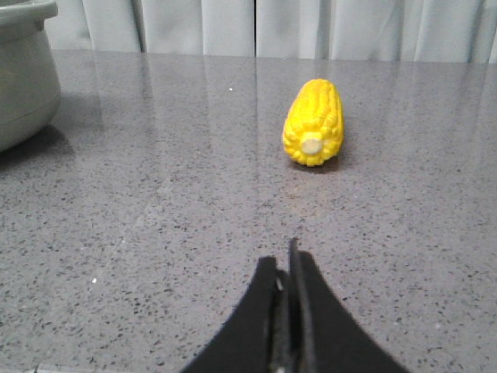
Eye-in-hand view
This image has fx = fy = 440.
The pot @ <28, 89>: lateral and vertical shift needed to align the TCP?
A. right by 210 mm, up by 4 mm
B. left by 210 mm, up by 4 mm
B
which way to nudge the arm for the corn @ <313, 129>, left or right
A. right
B. left
A
If the gripper moves 200 mm in the direction it points, is it still short of the corn @ <313, 129>, or not?
A. No
B. Yes
B
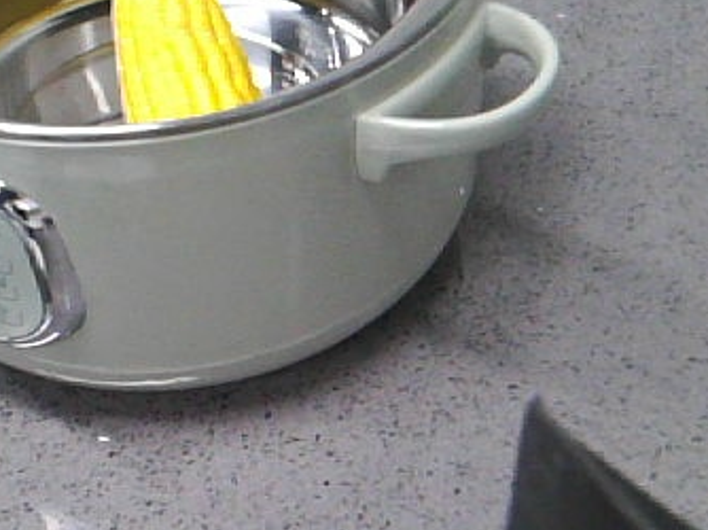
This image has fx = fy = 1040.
which way to nudge the arm for the bright yellow corn cob @ <183, 62>, left or right
A. left
B. right
A
If the gripper moves 100 mm in the direction it points, is it still short of the pot @ <94, 249>, or not?
A. No
B. Yes
B
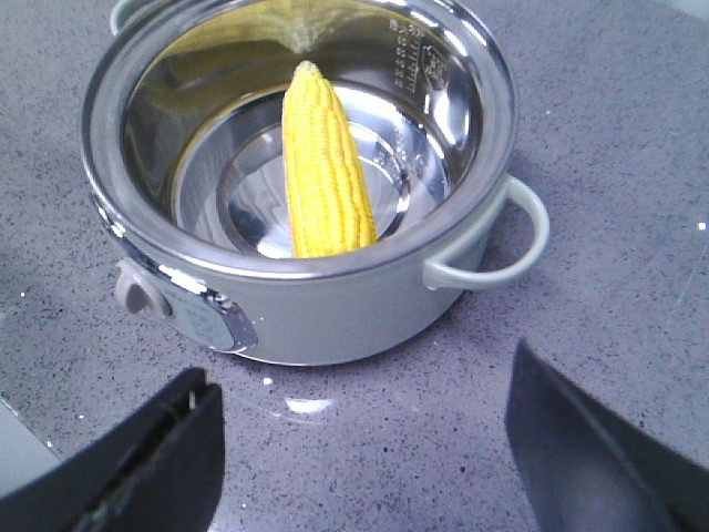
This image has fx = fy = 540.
which way to nudge the arm for the pot @ <183, 161>, left or right
A. left
B. right
A
If the gripper moves 170 mm in the direction it points, is it still short of the pot @ <183, 161>, or not?
A. Yes
B. No
A
